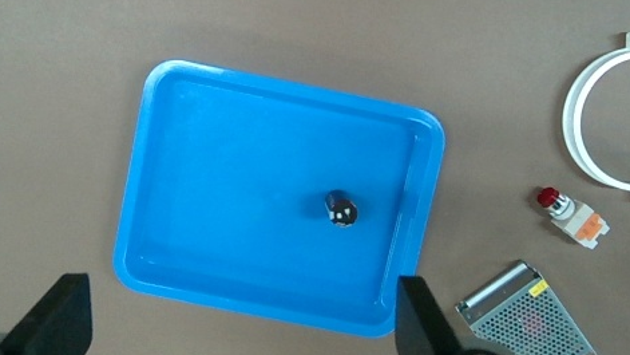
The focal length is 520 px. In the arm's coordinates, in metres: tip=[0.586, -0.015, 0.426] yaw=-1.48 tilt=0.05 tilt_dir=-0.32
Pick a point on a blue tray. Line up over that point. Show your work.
Blue tray: at (240, 153)
Where the gripper would land: (260, 147)
Error right in the picture ≈ -0.024 m
Error up in the picture ≈ -0.007 m
Picture right, in the arm's axes = (cos(yaw), sin(yaw)) = (cos(-1.48), sin(-1.48)) = (0.091, -0.996)
Picture up, in the arm's axes = (-sin(yaw), cos(yaw)) = (0.996, 0.091)
Move = error right × picture right + error up × picture up = -0.024 × (0.091, -0.996) + (-0.007) × (0.996, 0.091) = (-0.009, 0.023) m
Goal = tip + move = (0.586, -0.015) + (-0.009, 0.023) = (0.577, 0.008) m
Length of the move = √((-0.009)² + 0.023²) = 0.025 m
Lined up before moving (within 0.02 m)? 0.025 ≥ 0.02, so no
